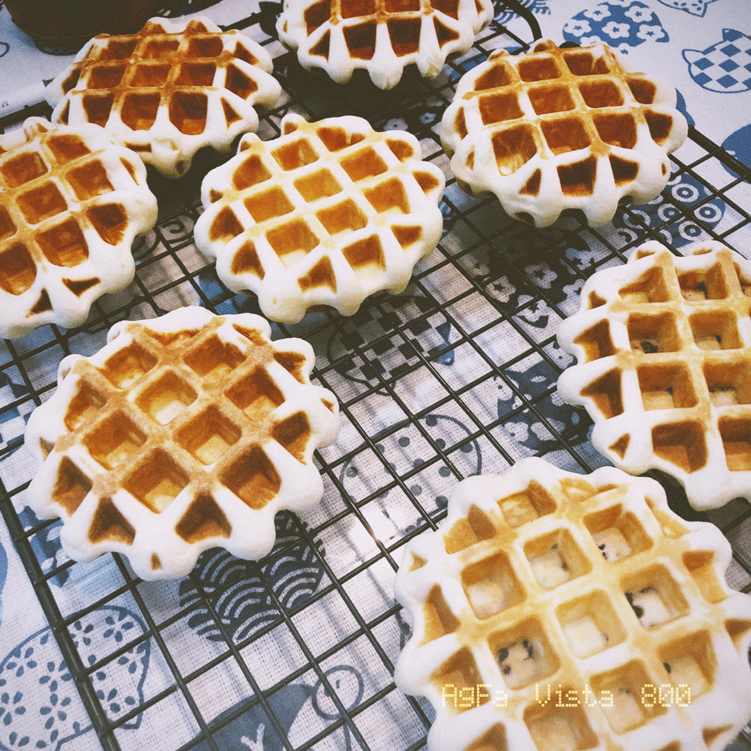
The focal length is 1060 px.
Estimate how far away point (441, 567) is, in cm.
32.0
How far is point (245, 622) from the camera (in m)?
0.348
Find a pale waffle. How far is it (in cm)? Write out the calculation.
Pixel: (181, 440)
Opposite edges: (28, 496), (325, 391)
Apparent size = √((325 − 28)² + (496 − 391)²) = 315 px
Physical size ≈ 10.3 cm
Depth = focal length × physical size / apparent size = 1060 × 10.3 / 315 = 34.7 cm
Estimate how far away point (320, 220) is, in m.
0.390
